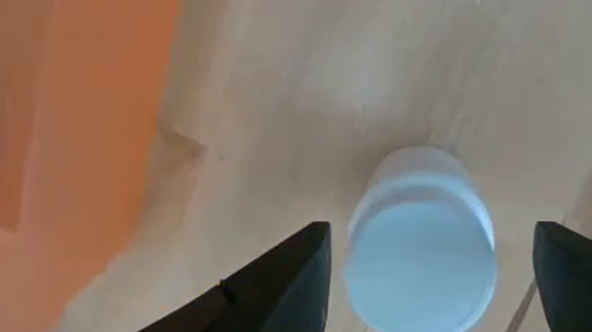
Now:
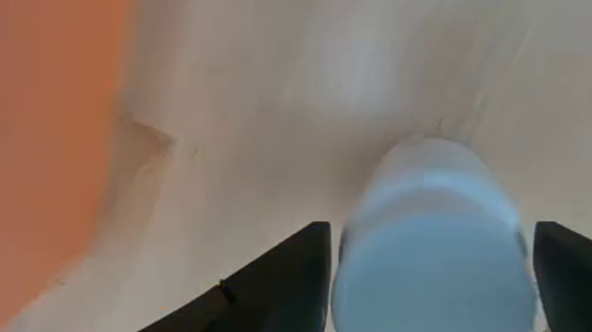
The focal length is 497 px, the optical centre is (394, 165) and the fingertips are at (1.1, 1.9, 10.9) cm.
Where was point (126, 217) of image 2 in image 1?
[162, 216]
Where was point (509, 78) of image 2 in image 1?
[486, 95]
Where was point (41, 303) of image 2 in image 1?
[86, 295]
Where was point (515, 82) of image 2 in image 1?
[491, 99]
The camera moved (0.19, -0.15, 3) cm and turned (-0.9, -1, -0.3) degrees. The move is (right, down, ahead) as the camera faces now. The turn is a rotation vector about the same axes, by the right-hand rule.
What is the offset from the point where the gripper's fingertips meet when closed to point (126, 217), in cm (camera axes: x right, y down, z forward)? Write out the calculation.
In image 1: (162, 216)
Lens distortion: small
With the camera's turn undone = (162, 216) rotated by (0.9, 1, 0.3) degrees = (173, 207)
Parallax in x = 173 − 126 = 47 px
Pixels from centre = 173 − 394 = -221 px
Depth = (focal length × move right − pixels from centre × move ahead) ÷ parallax = (497 × 0.19 − (-221) × 3) ÷ 47 = (94.43 − (-663)) ÷ 47 = 757.43 ÷ 47 = 16.1 cm
Right of the camera = (x − centre x) × depth ÷ focal length = (126 − 394) × 16.1 ÷ 497 = -8.7 cm
Down from the camera = (y − centre y) × depth ÷ focal length = (217 − 165) × 16.1 ÷ 497 = 1.7 cm
From the fingertips = (right, down, depth) − fingertips = (-8.7, 1.7, 16.1) − (1.1, 1.9, 10.9) = (-9.8, -0.2, 5.2) cm
If I closed now, would that point be between the fingertips? no
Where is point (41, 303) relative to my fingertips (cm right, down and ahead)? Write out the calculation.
In image 1: (86, 295)
Lens distortion: small
With the camera's turn undone = (86, 295) rotated by (0.9, 1, 0.3) degrees = (98, 284)
Parallax in x = 98 − 41 = 57 px
Pixels from centre = 98 − 394 = -296 px
Depth = (focal length × move right − pixels from centre × move ahead) ÷ parallax = (497 × 0.19 − (-296) × 3) ÷ 57 = (94.43 − (-888)) ÷ 57 = 982.43 ÷ 57 = 17.2 cm
Right of the camera ≈ -12.4 cm
Down from the camera ≈ 4.9 cm
From the fingertips = (right, down, depth) − fingertips = (-12.4, 4.9, 17.2) − (1.1, 1.9, 10.9) = (-13.5, 3.0, 6.3) cm
If I closed now, would that point be between the fingertips? no
